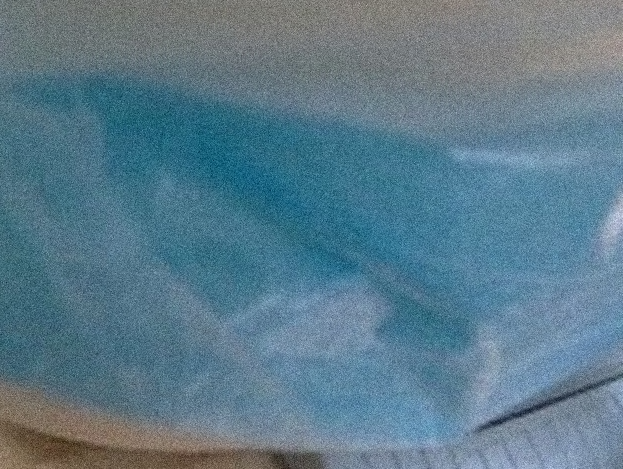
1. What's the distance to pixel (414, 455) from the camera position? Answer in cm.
9.1
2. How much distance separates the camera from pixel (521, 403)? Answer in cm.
9.7
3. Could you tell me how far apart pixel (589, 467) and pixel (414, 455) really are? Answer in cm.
1.9
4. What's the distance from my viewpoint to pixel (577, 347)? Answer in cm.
9.7
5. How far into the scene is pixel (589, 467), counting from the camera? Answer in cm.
9.6
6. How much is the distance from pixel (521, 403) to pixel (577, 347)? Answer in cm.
0.8
